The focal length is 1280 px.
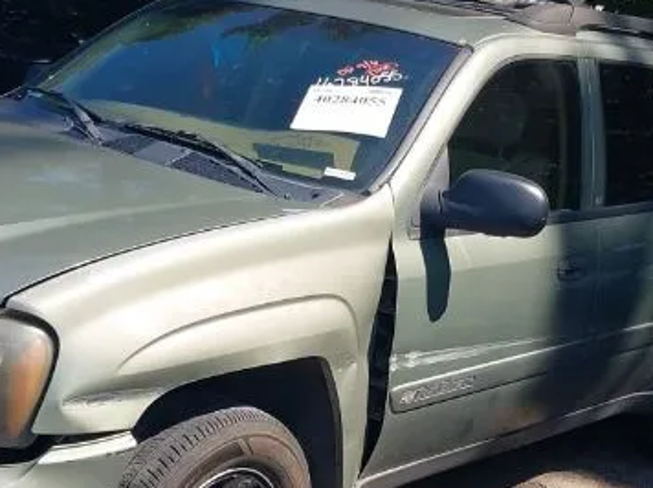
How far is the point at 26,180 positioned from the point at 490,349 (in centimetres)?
155

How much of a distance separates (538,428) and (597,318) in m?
0.44

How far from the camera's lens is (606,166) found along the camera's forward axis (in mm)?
4610

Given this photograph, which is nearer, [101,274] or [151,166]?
[101,274]

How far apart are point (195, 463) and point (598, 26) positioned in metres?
2.55

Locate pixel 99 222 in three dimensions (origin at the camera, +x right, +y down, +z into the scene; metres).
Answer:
(-0.55, -0.05, 3.11)

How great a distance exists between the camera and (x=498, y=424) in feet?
14.0

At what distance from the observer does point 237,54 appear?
428cm

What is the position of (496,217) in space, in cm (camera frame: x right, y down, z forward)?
(47, -7, 359)

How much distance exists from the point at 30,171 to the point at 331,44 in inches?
45.6

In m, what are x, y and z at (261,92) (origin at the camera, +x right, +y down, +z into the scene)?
(-0.21, -0.48, 4.09)

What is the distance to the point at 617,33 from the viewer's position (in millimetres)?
4905

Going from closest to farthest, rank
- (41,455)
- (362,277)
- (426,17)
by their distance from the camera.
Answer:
(41,455)
(362,277)
(426,17)

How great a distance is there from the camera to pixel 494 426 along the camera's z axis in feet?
14.0

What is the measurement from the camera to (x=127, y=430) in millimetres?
2925

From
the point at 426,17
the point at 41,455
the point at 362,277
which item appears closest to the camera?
the point at 41,455

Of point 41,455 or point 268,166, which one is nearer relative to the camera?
point 41,455

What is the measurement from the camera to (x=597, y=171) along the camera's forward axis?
15.0 ft

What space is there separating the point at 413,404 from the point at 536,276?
2.24 ft

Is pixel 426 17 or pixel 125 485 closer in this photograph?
pixel 125 485

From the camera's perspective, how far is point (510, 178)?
3.63m

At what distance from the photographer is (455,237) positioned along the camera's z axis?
3851 millimetres

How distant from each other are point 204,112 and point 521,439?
160 centimetres
